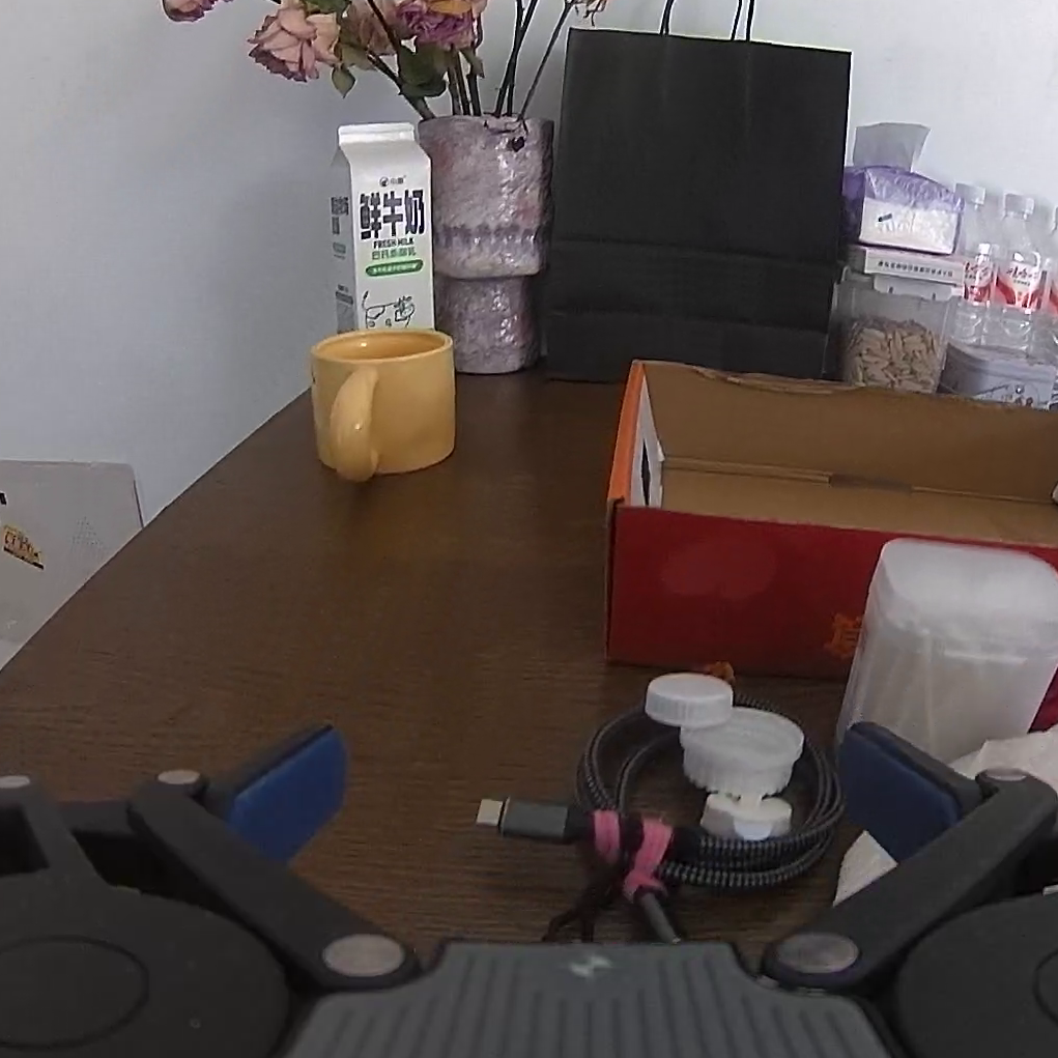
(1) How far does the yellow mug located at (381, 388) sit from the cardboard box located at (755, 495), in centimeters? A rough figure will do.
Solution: 24 cm
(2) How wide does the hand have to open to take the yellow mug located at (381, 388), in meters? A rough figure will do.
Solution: 0.09 m
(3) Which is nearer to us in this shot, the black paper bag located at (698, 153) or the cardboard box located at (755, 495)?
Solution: the cardboard box
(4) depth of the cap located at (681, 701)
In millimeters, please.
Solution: 249 mm
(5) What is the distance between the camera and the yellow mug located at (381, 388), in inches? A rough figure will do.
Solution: 18 in
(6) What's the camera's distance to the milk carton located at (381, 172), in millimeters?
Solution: 571 mm
